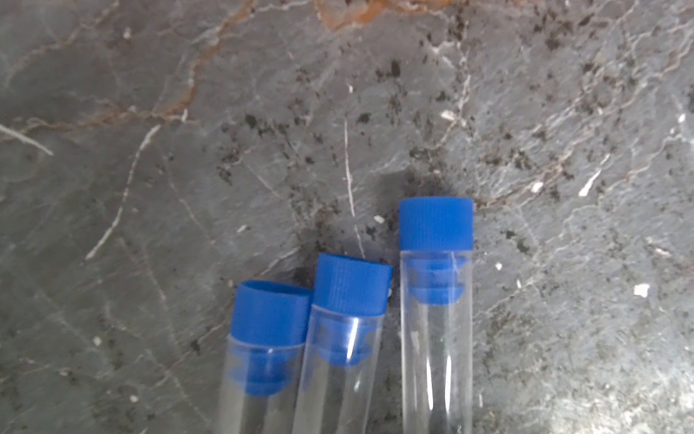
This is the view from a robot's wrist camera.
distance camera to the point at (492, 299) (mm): 91
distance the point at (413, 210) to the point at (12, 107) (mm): 93
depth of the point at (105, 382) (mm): 107
